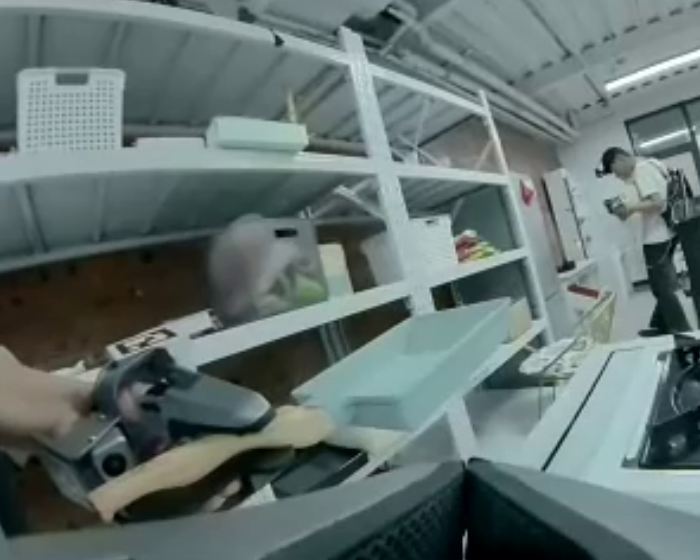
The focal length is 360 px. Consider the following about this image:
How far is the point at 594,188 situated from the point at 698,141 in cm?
158.0

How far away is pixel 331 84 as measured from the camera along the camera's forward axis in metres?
1.344

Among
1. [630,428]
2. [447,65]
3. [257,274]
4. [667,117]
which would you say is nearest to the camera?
[630,428]

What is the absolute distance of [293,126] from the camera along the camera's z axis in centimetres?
93.5

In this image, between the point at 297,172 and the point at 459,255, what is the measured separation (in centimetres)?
77.1

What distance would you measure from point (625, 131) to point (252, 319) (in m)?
4.814

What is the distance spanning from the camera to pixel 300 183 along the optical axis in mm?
1142

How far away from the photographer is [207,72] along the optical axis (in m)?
1.082

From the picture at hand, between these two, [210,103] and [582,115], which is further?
[582,115]

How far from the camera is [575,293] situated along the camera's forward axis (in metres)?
2.201

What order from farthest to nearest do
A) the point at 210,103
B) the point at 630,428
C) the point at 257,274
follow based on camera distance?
the point at 210,103 > the point at 257,274 > the point at 630,428

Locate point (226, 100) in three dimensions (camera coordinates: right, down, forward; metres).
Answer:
(-0.476, -0.636, 1.270)

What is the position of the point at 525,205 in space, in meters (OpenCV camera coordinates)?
(1.018, -0.455, 1.910)

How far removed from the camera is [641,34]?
2211 millimetres

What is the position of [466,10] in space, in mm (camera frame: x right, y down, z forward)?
(726, -2018, 2182)

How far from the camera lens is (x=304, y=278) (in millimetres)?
960

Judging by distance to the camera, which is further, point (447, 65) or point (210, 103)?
point (447, 65)

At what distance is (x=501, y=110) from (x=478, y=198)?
1.842 meters

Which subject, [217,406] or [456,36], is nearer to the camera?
[217,406]

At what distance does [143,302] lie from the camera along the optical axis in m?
1.242

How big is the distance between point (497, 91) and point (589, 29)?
1097 mm

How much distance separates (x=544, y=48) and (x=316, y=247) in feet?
10.748

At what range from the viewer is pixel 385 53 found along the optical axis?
204.4 cm
